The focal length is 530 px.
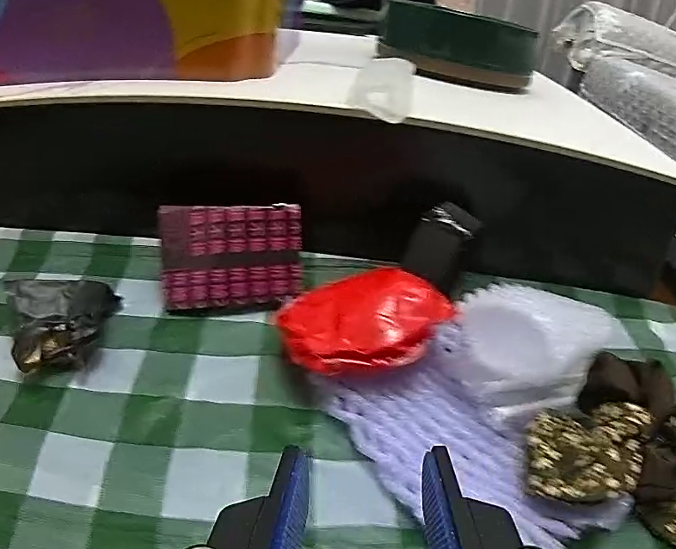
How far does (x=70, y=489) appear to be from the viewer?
0.17m

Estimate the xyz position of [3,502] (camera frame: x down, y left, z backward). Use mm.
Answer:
(84, 134, -163)

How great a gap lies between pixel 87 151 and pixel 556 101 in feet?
1.24

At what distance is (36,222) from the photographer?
12.52 inches

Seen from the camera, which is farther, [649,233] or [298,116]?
[649,233]

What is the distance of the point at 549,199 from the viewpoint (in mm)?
305

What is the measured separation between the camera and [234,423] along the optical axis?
21.6 cm

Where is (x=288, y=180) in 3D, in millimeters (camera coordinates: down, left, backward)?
(-55, 29, -303)

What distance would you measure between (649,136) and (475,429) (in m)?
1.21

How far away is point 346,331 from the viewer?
22.4 centimetres

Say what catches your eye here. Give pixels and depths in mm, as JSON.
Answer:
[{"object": "red wrapper", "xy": [363, 323], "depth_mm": 226}, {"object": "colourful box", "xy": [119, 25], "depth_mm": 285}, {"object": "low white table", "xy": [281, 104], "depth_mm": 280}, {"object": "dark crumpled wrapper", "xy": [53, 323], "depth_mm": 229}, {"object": "pink patterned box", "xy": [230, 258], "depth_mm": 277}, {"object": "green bowl", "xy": [458, 43], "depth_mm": 385}]

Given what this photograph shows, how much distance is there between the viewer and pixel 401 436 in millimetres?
206

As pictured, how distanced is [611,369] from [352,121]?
18.5cm

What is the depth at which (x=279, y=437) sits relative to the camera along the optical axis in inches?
8.37

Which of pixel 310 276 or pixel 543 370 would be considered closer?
pixel 543 370

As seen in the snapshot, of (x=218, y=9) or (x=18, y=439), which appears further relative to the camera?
(x=218, y=9)

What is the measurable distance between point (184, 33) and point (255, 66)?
0.05m

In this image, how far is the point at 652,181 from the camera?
0.968 feet
